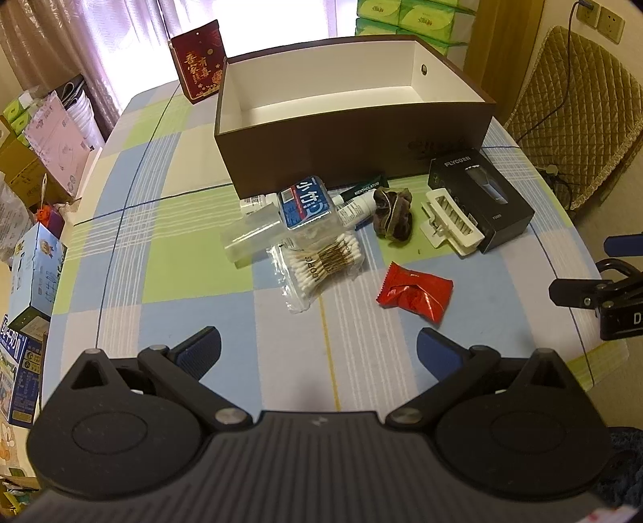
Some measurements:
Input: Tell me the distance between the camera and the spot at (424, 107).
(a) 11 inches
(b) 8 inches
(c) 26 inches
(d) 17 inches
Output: a
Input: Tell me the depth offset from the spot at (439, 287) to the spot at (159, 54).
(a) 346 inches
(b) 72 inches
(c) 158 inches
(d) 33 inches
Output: d
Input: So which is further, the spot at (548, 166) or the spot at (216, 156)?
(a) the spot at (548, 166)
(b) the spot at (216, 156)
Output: a
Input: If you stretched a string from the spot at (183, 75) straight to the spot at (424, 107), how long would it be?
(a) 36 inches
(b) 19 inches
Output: b
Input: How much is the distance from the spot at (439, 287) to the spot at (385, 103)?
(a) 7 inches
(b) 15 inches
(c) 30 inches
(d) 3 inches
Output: b
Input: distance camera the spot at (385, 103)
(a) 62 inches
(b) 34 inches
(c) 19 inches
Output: c
